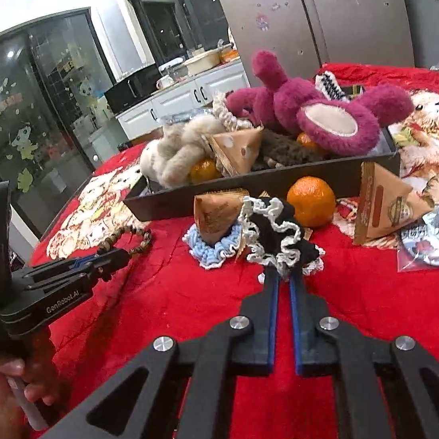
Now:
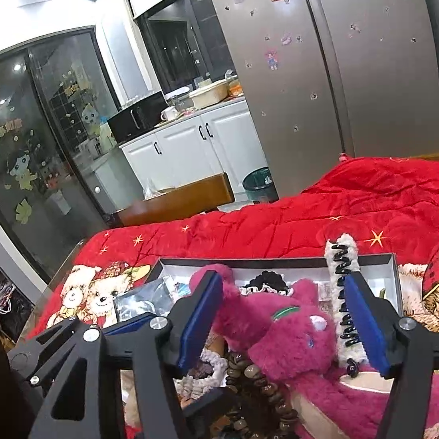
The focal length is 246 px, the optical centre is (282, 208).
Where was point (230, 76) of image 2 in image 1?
[221, 45]
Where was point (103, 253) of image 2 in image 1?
[123, 160]
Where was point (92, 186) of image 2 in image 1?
[90, 155]
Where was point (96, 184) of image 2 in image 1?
[94, 153]
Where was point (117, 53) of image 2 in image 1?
[112, 32]
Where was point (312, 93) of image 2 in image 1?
[299, 49]
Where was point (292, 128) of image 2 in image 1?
hidden
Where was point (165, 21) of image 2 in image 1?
[155, 2]
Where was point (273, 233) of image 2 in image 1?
hidden
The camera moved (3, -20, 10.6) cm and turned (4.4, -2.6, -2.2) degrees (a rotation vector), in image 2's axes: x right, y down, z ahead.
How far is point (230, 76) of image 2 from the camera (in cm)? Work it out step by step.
Same point in image 1: (221, 45)
Lens distortion: too large to triangulate
Estimated depth ≈ 160.0 cm
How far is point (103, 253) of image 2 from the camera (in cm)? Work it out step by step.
Same point in image 1: (123, 160)
Lens distortion: too large to triangulate
Estimated depth ≈ 45.0 cm
